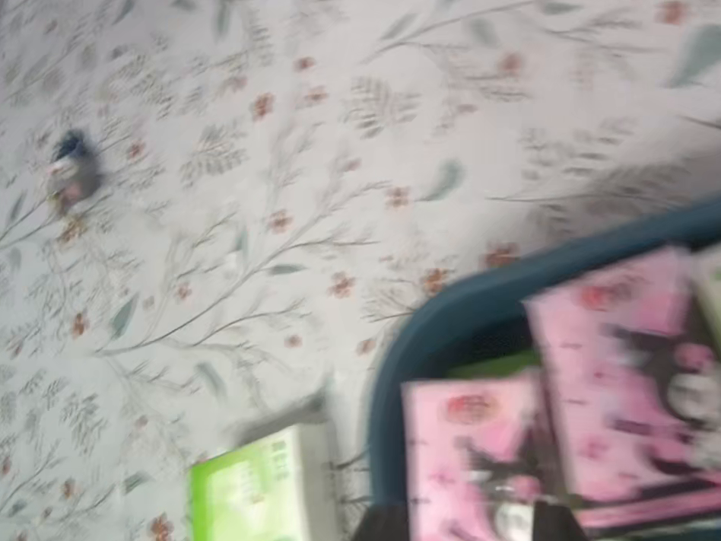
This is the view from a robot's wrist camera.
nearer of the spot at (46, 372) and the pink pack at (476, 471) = The pink pack at (476, 471)
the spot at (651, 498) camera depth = 13.2 cm
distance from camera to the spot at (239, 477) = 27.0 cm
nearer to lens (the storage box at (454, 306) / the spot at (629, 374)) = The spot at (629, 374)
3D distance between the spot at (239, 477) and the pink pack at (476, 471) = 14.5 cm
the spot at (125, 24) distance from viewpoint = 47.2 cm
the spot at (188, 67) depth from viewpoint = 41.0 cm
